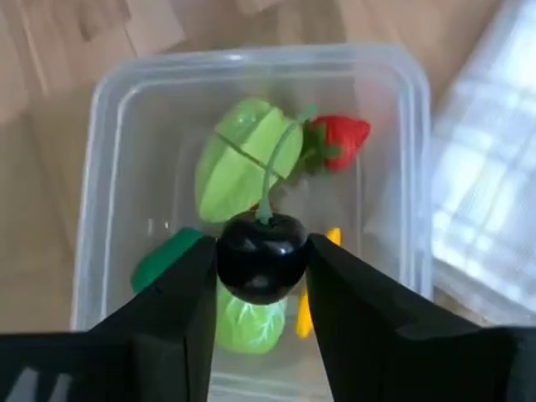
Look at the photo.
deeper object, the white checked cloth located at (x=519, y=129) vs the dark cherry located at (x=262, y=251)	white checked cloth
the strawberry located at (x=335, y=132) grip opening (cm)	3
